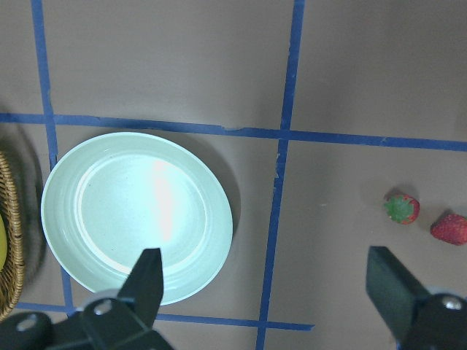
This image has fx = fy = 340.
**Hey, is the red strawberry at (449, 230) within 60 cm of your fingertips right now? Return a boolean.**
True

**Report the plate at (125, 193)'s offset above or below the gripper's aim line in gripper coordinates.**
2.3 cm down

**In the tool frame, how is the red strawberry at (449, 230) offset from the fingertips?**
19.9 cm to the right, then 5.6 cm down, then 18.4 cm forward

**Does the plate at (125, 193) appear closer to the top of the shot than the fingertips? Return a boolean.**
True

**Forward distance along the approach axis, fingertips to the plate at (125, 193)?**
19.7 cm

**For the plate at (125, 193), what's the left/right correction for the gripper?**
13.6 cm to the left

